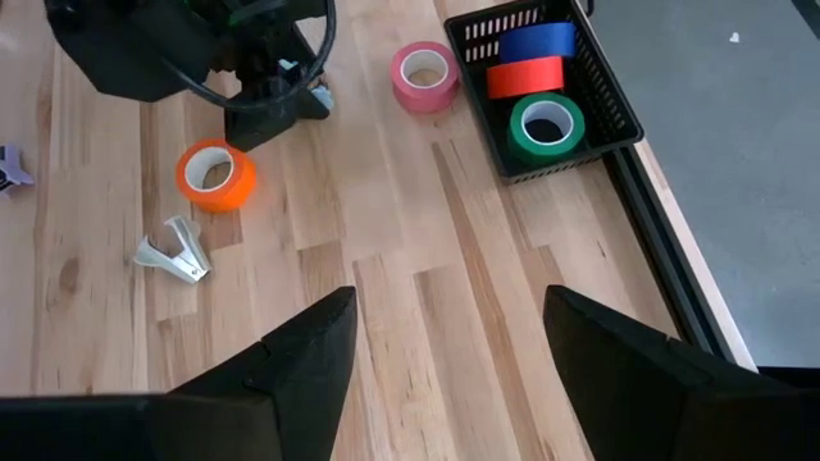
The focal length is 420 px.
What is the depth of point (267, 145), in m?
0.385
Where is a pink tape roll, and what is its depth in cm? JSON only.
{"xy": [426, 55], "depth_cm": 38.1}
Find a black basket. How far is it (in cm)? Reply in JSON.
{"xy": [474, 30], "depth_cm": 36.3}
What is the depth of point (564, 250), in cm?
33.8
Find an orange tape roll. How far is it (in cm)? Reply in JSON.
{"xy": [218, 199], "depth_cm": 34.5}
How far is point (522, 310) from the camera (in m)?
0.325
